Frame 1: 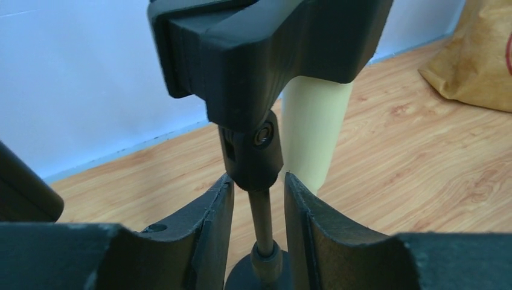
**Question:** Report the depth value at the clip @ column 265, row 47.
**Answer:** 0.058m.

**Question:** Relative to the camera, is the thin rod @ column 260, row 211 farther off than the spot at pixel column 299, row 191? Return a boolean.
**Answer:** True

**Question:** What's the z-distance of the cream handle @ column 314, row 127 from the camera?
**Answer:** 0.128m.

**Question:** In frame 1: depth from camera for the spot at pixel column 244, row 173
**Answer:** 0.104m.

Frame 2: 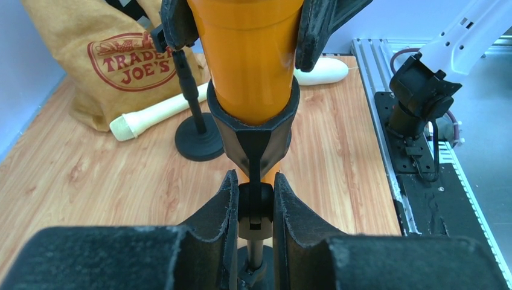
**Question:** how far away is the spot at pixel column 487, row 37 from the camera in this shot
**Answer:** 0.333m.

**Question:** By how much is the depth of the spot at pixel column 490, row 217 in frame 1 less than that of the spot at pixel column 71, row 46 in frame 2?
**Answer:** 0.084m.

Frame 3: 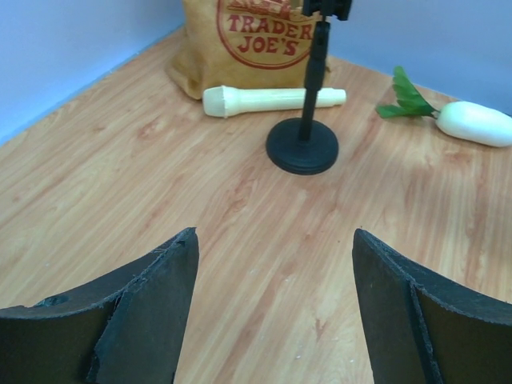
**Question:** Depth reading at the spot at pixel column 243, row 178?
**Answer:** 0.483m.

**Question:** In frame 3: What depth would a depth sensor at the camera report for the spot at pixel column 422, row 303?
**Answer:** 0.077m.

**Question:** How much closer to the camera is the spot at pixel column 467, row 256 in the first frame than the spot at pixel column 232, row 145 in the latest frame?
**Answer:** 0.491m.

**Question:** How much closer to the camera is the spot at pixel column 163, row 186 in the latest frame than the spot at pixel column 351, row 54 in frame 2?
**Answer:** 0.245m.

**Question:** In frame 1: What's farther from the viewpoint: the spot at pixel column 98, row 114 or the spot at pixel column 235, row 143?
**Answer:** The spot at pixel column 98, row 114.

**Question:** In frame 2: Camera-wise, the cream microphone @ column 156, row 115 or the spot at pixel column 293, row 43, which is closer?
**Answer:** The spot at pixel column 293, row 43.

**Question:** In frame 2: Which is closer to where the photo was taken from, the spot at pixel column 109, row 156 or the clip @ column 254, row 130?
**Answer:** The clip @ column 254, row 130.

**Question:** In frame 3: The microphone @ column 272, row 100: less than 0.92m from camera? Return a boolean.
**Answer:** True

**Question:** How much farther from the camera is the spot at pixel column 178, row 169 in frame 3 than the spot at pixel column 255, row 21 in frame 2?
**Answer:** 0.417m.

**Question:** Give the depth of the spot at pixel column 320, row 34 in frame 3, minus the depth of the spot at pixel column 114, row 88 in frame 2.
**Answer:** -0.079m.

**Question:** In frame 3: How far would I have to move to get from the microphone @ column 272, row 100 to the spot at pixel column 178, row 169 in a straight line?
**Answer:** 0.185m.

